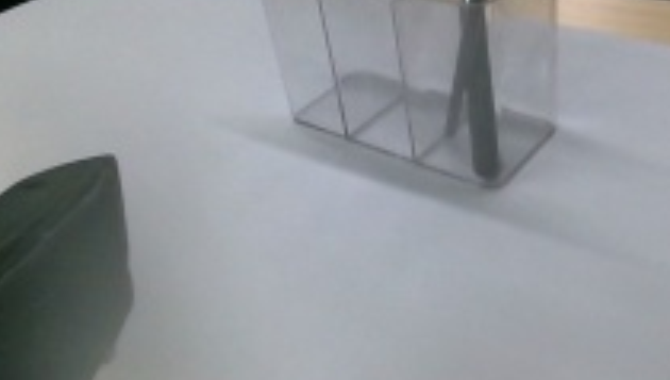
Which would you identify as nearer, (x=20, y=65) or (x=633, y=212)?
(x=633, y=212)

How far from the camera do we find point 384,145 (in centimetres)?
32.0

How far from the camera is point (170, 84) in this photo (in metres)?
0.42

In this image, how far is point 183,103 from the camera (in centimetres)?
39.9

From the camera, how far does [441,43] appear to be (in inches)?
10.19

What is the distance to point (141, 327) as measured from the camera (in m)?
0.27

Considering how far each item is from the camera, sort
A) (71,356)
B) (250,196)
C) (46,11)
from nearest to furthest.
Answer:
(71,356), (250,196), (46,11)

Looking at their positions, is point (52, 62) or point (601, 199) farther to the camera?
point (52, 62)

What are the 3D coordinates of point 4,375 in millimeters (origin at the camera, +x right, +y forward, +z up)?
(-30, 69, -17)

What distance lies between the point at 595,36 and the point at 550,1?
0.12m

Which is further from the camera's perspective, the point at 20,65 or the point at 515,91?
the point at 20,65

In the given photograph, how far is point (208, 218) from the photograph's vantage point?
310 mm

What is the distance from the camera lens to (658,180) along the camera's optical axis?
273 mm

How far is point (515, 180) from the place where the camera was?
0.29 meters

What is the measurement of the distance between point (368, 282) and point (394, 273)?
0.01 meters

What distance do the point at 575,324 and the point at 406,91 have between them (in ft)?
0.38

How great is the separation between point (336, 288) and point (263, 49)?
0.726 feet

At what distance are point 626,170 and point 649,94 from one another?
0.06 meters

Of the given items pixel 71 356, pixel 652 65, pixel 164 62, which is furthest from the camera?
pixel 164 62

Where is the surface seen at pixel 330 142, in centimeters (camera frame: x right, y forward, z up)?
(-0.2, 34.0, 2.4)

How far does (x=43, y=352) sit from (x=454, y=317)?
181 mm

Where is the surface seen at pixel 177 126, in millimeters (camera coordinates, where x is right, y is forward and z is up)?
(-84, 380, 35)

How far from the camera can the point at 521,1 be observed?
0.25m
